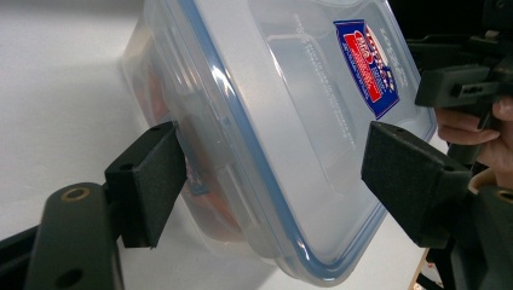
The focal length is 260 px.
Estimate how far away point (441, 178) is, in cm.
6.3
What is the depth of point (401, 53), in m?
0.175
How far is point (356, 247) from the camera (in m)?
0.091
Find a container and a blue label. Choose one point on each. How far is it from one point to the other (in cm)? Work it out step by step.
Container: pixel (272, 75), depth: about 8.7 cm
Blue label: pixel (365, 57), depth: about 13.7 cm
Gap across the image: about 5.7 cm
Depth gap = 13.7 - 8.7 = 5.0 cm
Total distance = sqrt(gap across the image^2 + depth gap^2) = sqrt(5.7^2 + 5.0^2) = 7.6 cm
